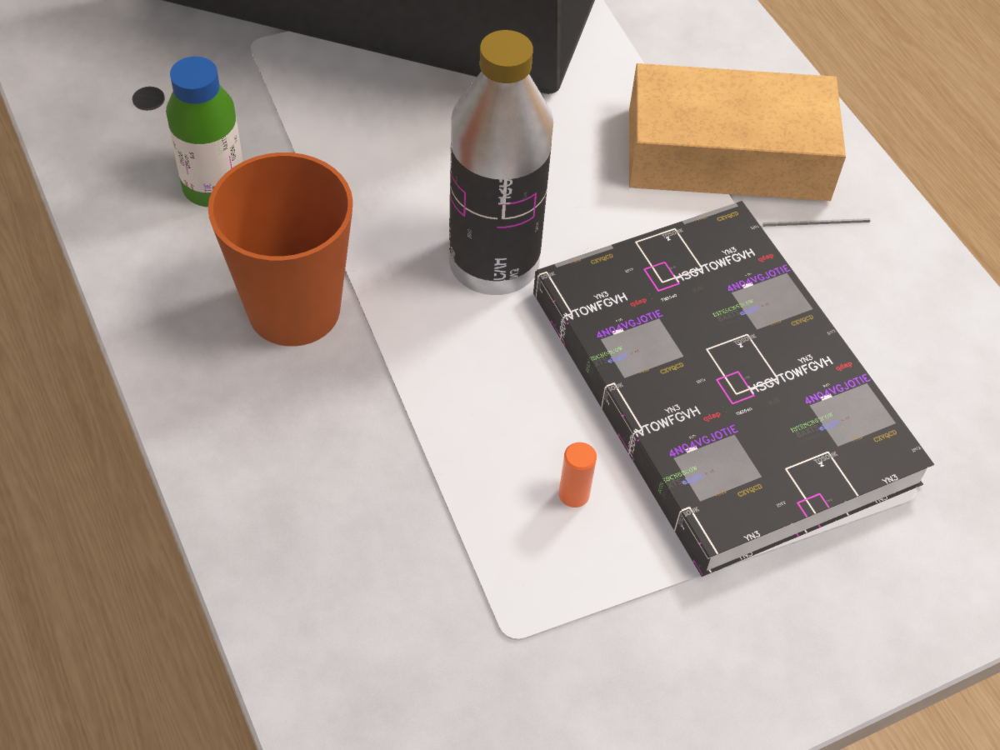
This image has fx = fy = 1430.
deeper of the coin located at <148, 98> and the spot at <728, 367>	The coin located at <148, 98>.
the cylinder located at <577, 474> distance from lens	82 cm.
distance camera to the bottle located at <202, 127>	92 cm.
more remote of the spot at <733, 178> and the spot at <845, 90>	The spot at <845, 90>.
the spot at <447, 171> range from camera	101 cm.
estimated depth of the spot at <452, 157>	87 cm.
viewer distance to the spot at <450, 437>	88 cm.
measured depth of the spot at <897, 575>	84 cm.
